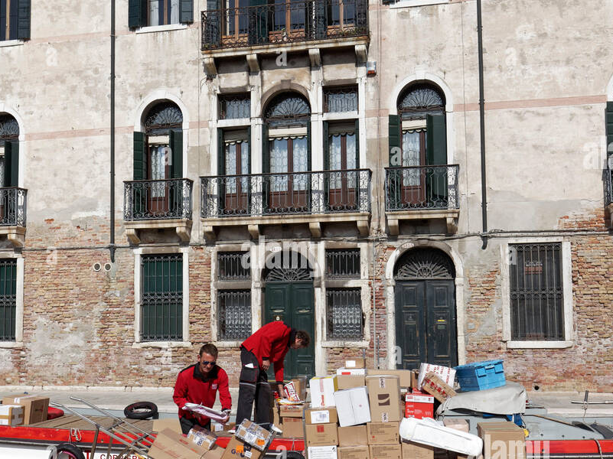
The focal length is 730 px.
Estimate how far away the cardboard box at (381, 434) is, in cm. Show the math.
Opposite edges: (367, 433), (399, 433)
True span ≈ 27.2 cm
Span in pixels = 399 - 367 = 32 px
Depth = focal length · true span / span in pixels = 730 · 27.2 / 32 = 620.5 cm
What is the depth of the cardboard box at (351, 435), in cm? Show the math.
Opposite edges: (337, 435), (367, 435)
True span ≈ 26.4 cm
Span in pixels = 367 - 337 = 30 px
Depth = focal length · true span / span in pixels = 730 · 26.4 / 30 = 642.4 cm
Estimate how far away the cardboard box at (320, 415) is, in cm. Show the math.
Opposite edges: (303, 416), (337, 415)
True span ≈ 29.5 cm
Span in pixels = √((337 - 303)² + (416 - 415)²) = 34 px
Depth = focal length · true span / span in pixels = 730 · 29.5 / 34 = 633.4 cm
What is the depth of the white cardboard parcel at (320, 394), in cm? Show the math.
Opposite edges: (321, 377), (321, 408)
True span ≈ 28.8 cm
Span in pixels = 408 - 377 = 31 px
Depth = focal length · true span / span in pixels = 730 · 28.8 / 31 = 678.2 cm
